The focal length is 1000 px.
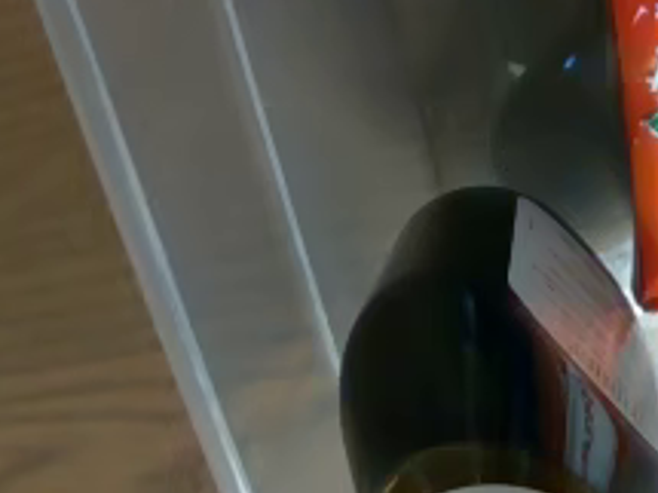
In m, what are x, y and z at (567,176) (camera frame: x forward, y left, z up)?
(0.204, -0.050, 0.015)

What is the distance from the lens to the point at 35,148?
0.802 feet

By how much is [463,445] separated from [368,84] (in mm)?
122

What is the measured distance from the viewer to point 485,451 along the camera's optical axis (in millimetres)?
100

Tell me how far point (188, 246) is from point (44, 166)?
0.039 metres

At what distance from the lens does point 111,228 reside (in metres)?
0.247

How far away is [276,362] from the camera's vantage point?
0.812ft

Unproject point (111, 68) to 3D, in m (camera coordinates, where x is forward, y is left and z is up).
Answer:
(0.229, 0.047, 0.039)

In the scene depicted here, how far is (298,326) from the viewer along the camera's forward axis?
9.50 inches

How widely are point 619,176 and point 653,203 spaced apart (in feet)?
0.123

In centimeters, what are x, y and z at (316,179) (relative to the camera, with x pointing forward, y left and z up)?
(22.4, 0.2, 1.5)

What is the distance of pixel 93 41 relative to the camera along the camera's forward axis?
0.227 meters

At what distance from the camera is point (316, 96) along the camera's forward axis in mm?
216

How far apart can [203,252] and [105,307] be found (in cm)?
3.4

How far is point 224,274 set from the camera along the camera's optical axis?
242 millimetres

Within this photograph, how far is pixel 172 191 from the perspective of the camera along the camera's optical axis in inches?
9.34
